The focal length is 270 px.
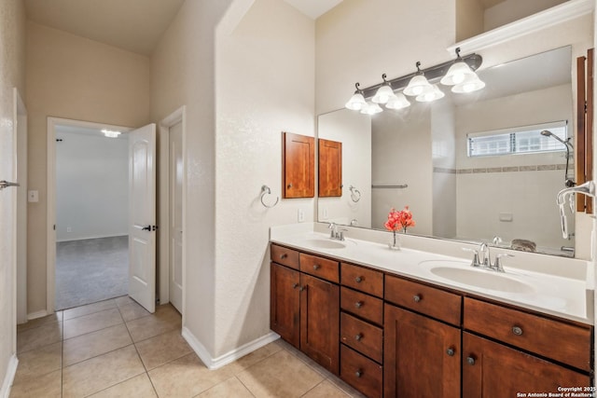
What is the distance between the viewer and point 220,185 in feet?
6.55

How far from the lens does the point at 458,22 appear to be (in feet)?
5.73

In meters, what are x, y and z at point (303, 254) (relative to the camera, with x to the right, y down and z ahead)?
(0.04, 0.42, 2.00)

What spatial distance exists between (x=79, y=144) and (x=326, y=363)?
309 inches

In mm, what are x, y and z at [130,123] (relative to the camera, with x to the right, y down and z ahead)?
(-2046, -918, 3240)

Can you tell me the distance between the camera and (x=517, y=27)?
4.98 ft

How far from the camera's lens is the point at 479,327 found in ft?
3.76

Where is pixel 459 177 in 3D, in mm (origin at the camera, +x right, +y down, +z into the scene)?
(1089, -145, 1806)

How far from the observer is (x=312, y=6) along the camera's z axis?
2.49 metres

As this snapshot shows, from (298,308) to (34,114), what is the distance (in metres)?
3.23

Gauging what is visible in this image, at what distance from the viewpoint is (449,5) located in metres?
1.76

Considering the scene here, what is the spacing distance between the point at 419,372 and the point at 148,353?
202 cm

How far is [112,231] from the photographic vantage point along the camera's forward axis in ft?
23.9

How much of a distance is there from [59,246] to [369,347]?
24.0ft

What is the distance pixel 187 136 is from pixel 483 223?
2360 mm

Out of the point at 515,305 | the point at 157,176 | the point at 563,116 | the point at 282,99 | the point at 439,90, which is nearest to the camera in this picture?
the point at 515,305

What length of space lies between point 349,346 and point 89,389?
5.71 feet

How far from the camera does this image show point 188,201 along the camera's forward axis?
92.0 inches

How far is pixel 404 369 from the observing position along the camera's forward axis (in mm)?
1403

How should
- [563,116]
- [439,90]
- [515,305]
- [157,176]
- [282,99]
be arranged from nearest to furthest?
[515,305] < [563,116] < [439,90] < [282,99] < [157,176]

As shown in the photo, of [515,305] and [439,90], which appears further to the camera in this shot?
[439,90]

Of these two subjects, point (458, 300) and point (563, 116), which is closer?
point (458, 300)

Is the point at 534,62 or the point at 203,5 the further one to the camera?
the point at 203,5
